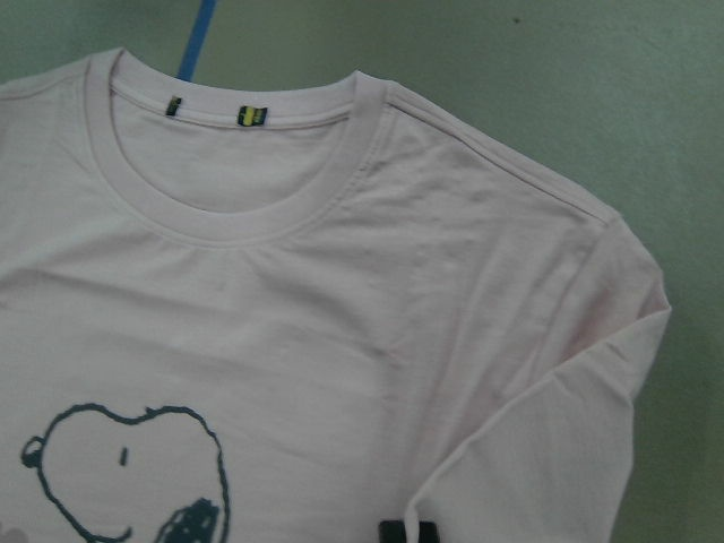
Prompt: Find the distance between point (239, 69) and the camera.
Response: Looks like 12.2 in.

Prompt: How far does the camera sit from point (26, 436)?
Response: 11.0 in or so.

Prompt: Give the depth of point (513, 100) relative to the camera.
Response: Approximately 10.8 in.

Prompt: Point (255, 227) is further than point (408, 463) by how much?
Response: It's 1.7 in deeper.

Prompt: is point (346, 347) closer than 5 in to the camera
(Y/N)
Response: N.

